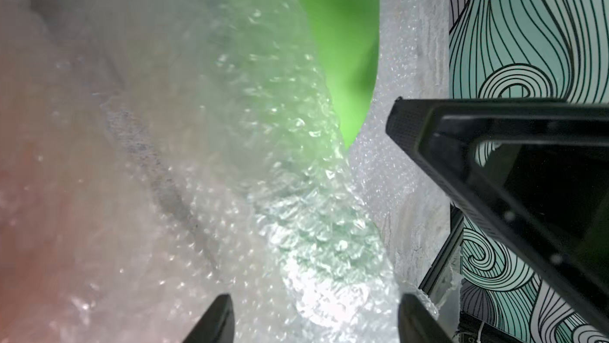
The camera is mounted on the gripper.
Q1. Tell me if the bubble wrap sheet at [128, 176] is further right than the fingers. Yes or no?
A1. No

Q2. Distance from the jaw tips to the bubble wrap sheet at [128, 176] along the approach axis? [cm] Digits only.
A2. 6

